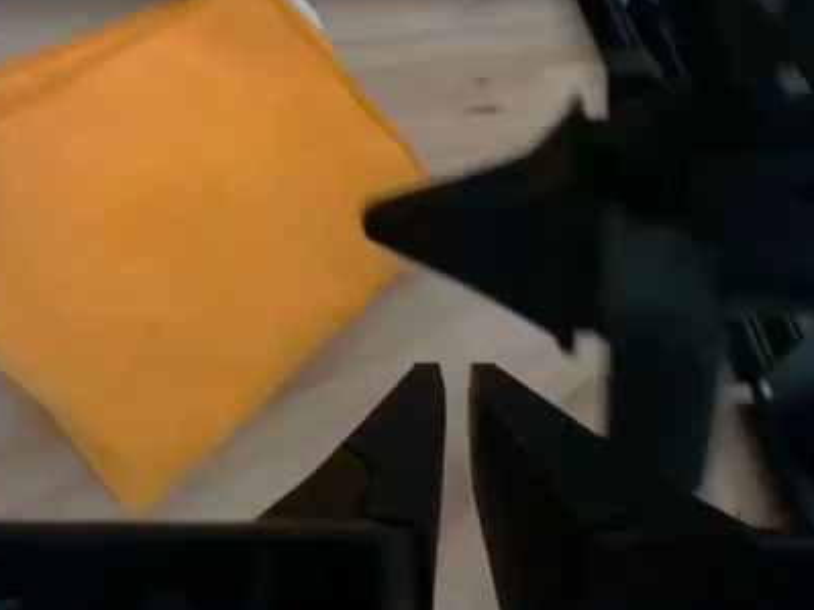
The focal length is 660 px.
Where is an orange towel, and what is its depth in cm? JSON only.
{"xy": [115, 190], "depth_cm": 23.1}
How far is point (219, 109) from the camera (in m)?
0.26
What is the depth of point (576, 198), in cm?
18.4
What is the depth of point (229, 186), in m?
0.26
